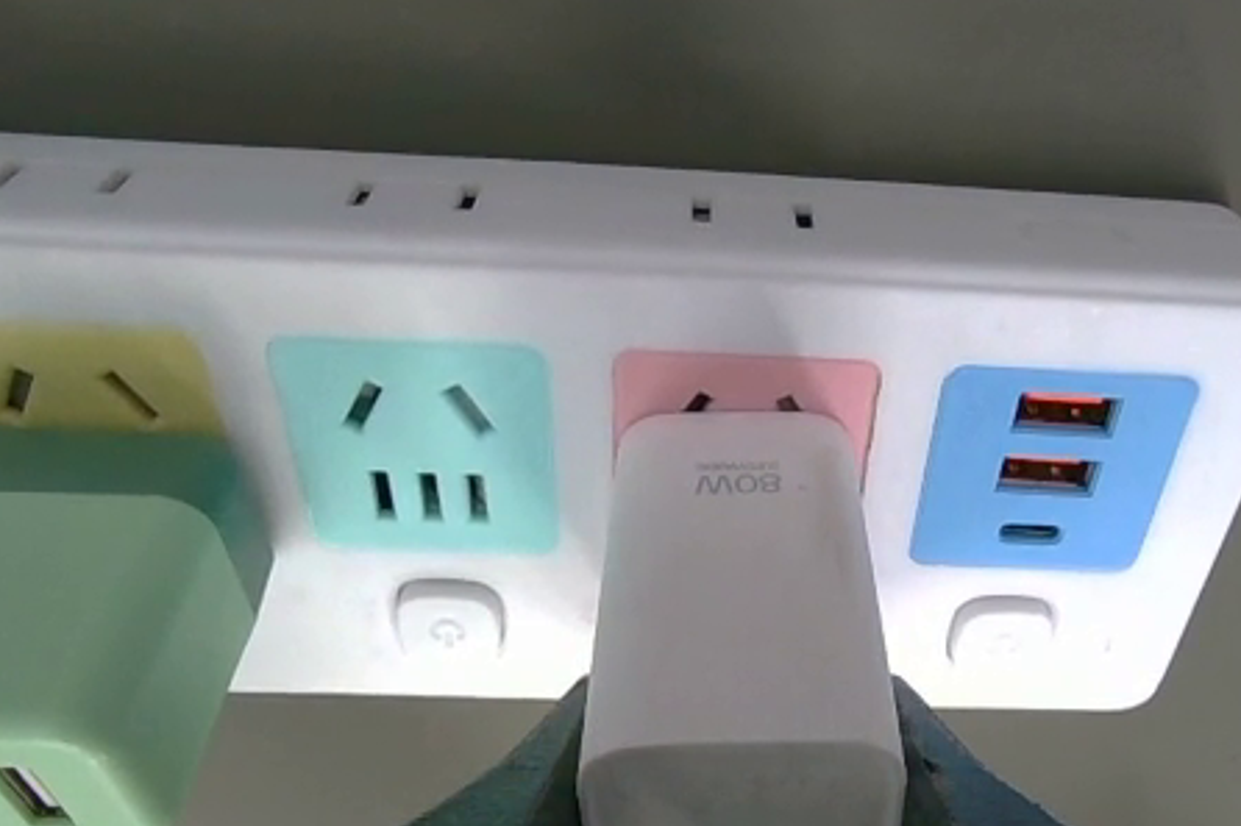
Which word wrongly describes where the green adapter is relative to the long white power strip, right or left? Right.
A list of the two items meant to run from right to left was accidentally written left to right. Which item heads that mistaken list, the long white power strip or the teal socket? The teal socket.
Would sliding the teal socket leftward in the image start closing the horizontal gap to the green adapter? Yes.
